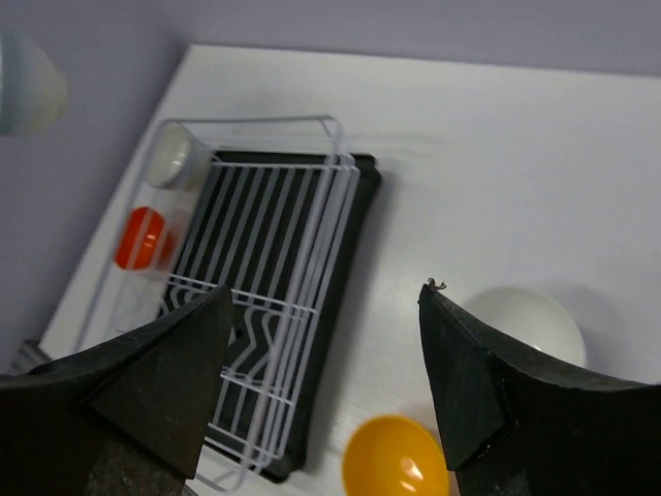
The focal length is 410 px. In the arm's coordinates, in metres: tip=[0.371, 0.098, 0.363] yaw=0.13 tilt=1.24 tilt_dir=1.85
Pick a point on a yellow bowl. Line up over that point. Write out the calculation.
Yellow bowl: at (394, 459)
Spot straight below the gripper: (469, 357)
Error right in the image ≈ -0.087 m
Error up in the image ≈ -0.107 m
Image right, in the arm's axes = (cos(yaw), sin(yaw)) = (cos(0.13), sin(0.13)) = (0.992, 0.130)
Image up, in the arm's axes = (-sin(yaw), cos(yaw)) = (-0.130, 0.992)
Move = error right · image right + error up · image up = -0.087 · (0.992, 0.130) + (-0.107) · (-0.130, 0.992) = (-0.072, -0.117) m
Target = tip + move = (0.371, 0.098) + (-0.072, -0.117) = (0.299, -0.019) m
Distance to move = √((-0.072)² + (-0.117)²) = 0.137 m
Already lined up (within 0.02 m)? 0.137 ≥ 0.02, so no
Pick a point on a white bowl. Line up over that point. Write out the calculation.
White bowl: at (524, 314)
Spot straight below the gripper: (469, 357)
Error right in the image ≈ 0.064 m
Error up in the image ≈ 0.035 m
Image right, in the arm's axes = (cos(yaw), sin(yaw)) = (cos(0.13), sin(0.13)) = (0.992, 0.130)
Image up, in the arm's axes = (-sin(yaw), cos(yaw)) = (-0.130, 0.992)
Move = error right · image right + error up · image up = 0.064 · (0.992, 0.130) + 0.035 · (-0.130, 0.992) = (0.059, 0.043) m
Target = tip + move = (0.371, 0.098) + (0.059, 0.043) = (0.430, 0.141) m
Distance to move = √(0.059² + 0.043²) = 0.073 m
Already lined up (within 0.02 m)? 0.073 ≥ 0.02, so no
